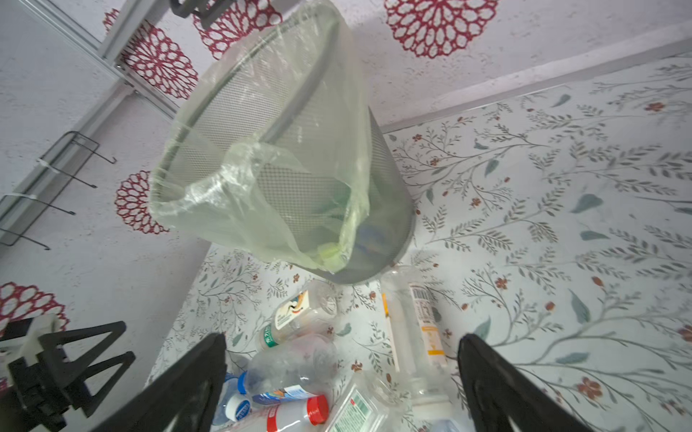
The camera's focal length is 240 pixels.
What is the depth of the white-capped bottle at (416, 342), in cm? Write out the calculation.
Real span ≈ 5.5 cm
Edge pixels: (391, 348), (440, 338)
Span in the image = √((440 − 391)² + (348 − 338)²) = 50 px
Distance = focal length × real span ÷ span in the image = 240 × 5.5 ÷ 50 = 26.4 cm
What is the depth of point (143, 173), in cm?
67.0
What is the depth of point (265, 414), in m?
0.335
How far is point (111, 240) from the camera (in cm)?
60.9
